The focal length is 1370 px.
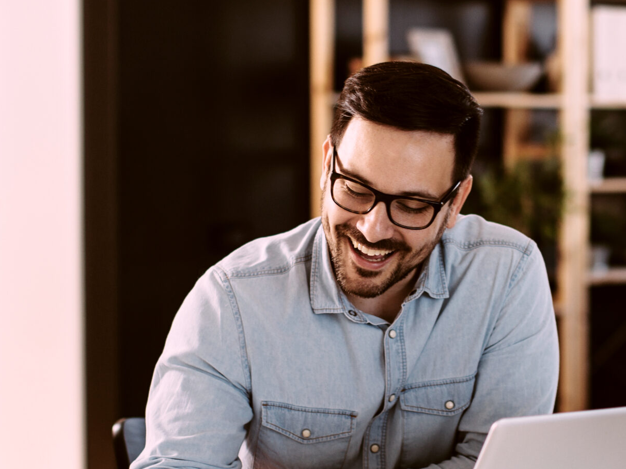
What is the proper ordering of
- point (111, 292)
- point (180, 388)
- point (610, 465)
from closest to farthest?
point (610, 465), point (180, 388), point (111, 292)

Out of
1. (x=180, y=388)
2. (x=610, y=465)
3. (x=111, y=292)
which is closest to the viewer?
(x=610, y=465)

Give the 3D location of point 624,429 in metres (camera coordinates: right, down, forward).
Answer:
(0.34, 0.21, 1.47)

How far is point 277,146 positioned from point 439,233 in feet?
9.04

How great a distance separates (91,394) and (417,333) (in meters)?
2.65

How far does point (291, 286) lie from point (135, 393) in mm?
2510

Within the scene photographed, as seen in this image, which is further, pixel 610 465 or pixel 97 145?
pixel 97 145

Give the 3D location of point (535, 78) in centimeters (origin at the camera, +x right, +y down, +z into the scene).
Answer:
(84, -59, 516)

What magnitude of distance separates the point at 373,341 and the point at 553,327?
0.33m

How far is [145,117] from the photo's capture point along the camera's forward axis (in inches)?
171

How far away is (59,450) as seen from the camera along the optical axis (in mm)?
4866

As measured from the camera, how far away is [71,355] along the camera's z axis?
15.0 ft

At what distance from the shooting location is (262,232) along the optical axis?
464 cm

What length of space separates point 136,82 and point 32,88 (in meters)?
0.75

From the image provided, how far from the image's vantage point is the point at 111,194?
14.2 feet

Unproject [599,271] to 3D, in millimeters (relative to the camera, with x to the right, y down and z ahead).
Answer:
(1141, 146, 5401)

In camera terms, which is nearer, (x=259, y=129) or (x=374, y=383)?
(x=374, y=383)

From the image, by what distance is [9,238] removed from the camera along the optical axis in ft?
16.7

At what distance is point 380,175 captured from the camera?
183cm

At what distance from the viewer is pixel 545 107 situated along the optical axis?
17.9 ft

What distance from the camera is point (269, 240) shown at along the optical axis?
6.66ft

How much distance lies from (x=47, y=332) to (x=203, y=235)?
2.54 ft

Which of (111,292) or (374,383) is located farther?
(111,292)
